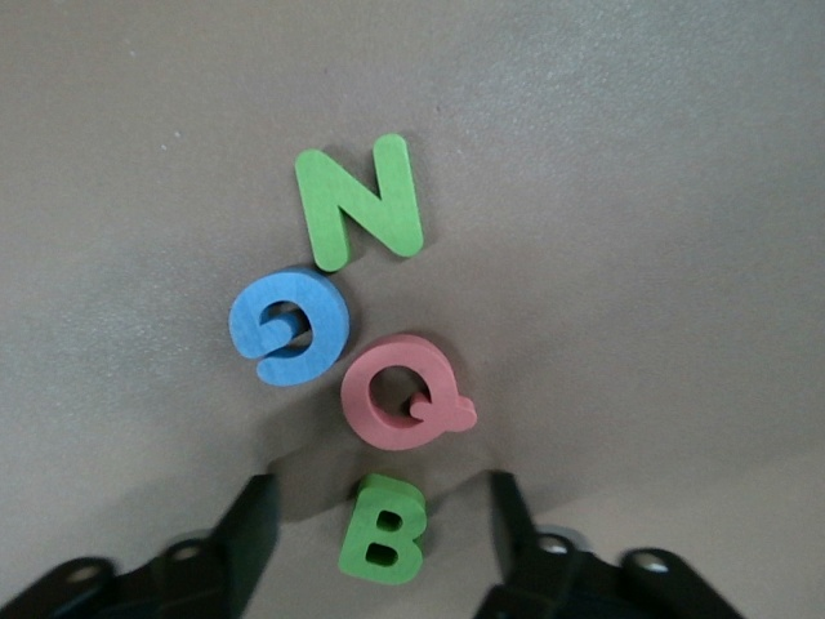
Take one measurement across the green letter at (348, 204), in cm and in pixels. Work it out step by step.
Actual size ~ 2.8 cm
Edges: (306, 213), (414, 192)
Apparent size = sqrt((414 - 306)**2 + (213 - 192)**2) = 110 px
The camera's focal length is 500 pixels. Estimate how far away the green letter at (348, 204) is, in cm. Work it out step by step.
Distance from the camera = focal length * actual size / apparent size = 500 * 2.8 / 110 = 12.7 cm
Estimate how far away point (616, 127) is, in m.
0.131
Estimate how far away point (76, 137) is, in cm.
13.4
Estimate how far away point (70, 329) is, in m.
0.145
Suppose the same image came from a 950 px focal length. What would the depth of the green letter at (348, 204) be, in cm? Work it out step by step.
Distance from the camera = focal length * actual size / apparent size = 950 * 2.8 / 110 = 24.2 cm
